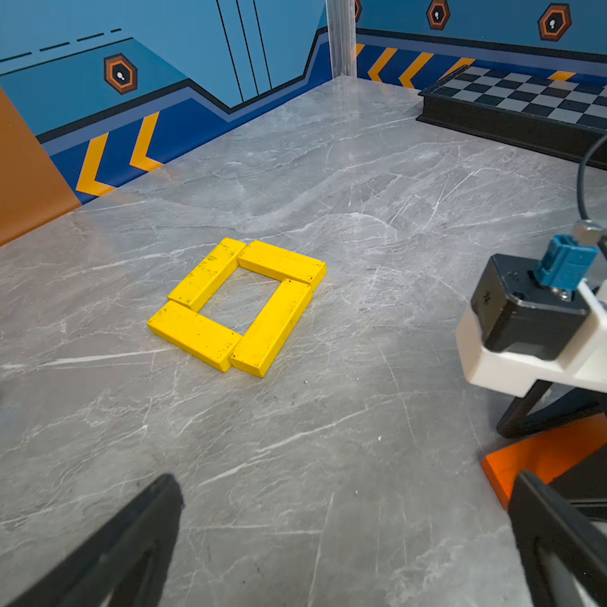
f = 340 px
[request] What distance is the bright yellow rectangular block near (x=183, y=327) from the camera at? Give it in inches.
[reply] 11.8 in
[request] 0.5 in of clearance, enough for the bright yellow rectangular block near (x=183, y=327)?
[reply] No
